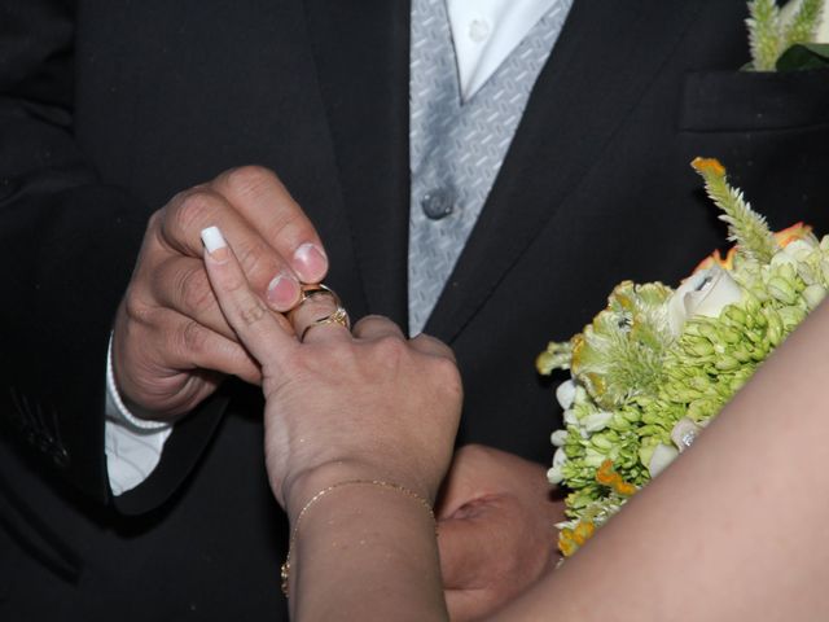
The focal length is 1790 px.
- estimated 3D distance, the shirt cuff at pixel [130, 438] to the gold bracelet at pixel [341, 486]: 27.1cm.
- d(pixel [39, 188], pixel [534, 108]): 23.2cm.
- farthest of the shirt cuff at pixel [130, 438] and the gold bracelet at pixel [341, 486]: The shirt cuff.
